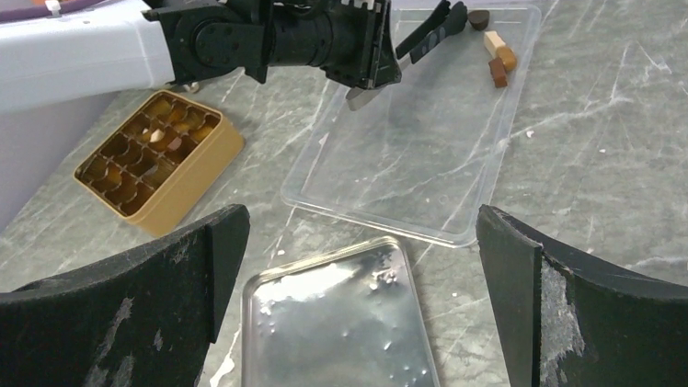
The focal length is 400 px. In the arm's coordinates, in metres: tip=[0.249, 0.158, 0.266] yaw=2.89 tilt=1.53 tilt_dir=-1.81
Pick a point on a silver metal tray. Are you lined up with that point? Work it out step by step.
Silver metal tray: pixel (333, 320)
Going straight down, the gripper lands at: (459, 361)
Offset right in the picture ~ -0.120 m
Offset up in the picture ~ 0.044 m
Picture right, in the arm's axes = (cos(yaw), sin(yaw)) = (cos(2.89), sin(2.89)) = (-0.969, 0.249)
Picture up, in the arm's axes = (-sin(yaw), cos(yaw)) = (-0.249, -0.969)
Move = offset right * picture right + offset up * picture up = -0.120 * (-0.969, 0.249) + 0.044 * (-0.249, -0.969) = (0.105, -0.073) m
Target = tip + move = (0.249, 0.158) + (0.105, -0.073) = (0.354, 0.085) m
Distance to move = sqrt(0.105**2 + (-0.073)**2) = 0.128 m
Lined up (within 0.02 m)? 0.128 >= 0.02, so no
